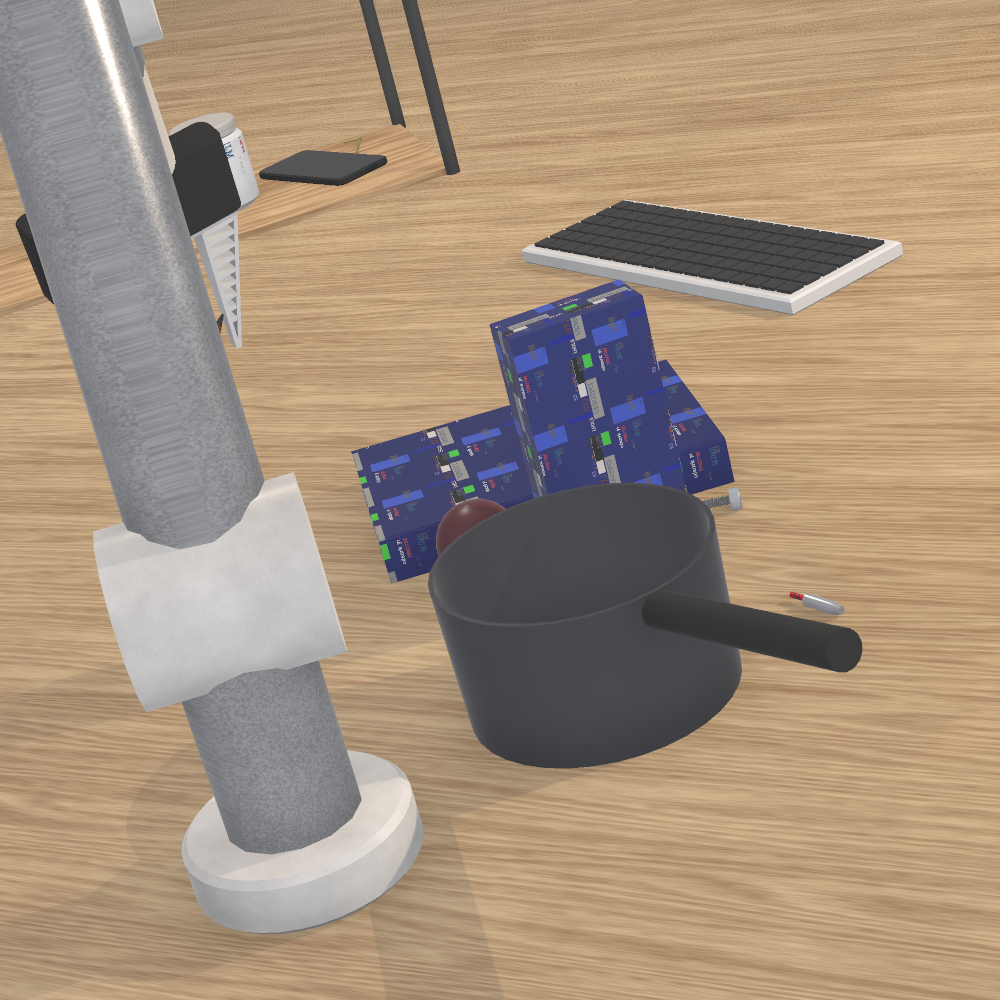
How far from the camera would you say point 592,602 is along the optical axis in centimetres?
138.7

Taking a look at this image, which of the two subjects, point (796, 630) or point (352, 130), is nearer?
point (796, 630)

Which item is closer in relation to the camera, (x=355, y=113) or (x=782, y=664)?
(x=782, y=664)

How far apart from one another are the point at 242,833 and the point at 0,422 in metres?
0.921

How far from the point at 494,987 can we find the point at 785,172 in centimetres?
120.2

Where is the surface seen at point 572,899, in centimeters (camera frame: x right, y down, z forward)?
(3.7, 20.5, 113.9)

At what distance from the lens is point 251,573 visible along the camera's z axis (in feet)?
3.636

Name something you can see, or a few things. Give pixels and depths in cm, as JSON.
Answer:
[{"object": "plug", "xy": [819, 603], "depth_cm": 134.1}, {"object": "keyboard", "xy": [714, 255], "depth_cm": 191.3}]

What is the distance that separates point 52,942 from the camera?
1.219 m

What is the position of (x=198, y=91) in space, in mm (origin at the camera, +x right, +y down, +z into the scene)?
(-413, -560, 3044)

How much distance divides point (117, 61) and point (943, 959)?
0.586 m

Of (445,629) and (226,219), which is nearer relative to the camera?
(445,629)

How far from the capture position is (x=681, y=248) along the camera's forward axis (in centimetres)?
194.5

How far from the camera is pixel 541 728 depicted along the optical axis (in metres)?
1.246

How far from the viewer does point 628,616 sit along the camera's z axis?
1.211 meters

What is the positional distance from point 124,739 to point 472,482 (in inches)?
12.23

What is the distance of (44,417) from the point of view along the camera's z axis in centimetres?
199.5

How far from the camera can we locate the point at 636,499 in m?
1.347
